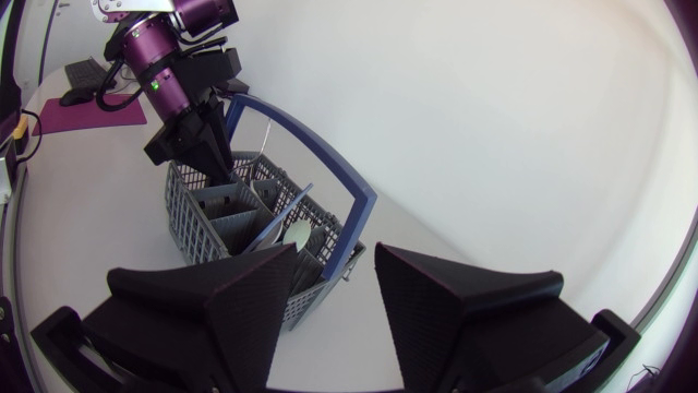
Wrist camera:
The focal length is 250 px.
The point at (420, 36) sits 65 centimeters from the camera.
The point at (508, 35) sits 50 centimeters from the camera.
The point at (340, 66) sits 81 centimeters from the camera.
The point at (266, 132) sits 76 centimeters from the camera.
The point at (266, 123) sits 85 centimeters from the camera.
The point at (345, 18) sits 77 centimeters from the camera.
